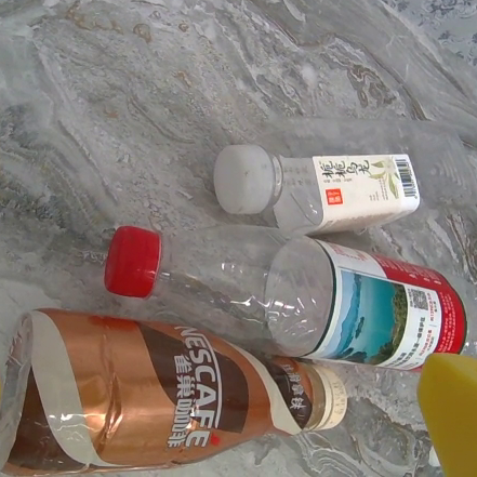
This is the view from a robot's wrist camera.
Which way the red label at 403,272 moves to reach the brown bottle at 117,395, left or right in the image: left.
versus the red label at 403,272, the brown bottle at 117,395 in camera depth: closer
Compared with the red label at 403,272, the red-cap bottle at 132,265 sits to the left in the photo.
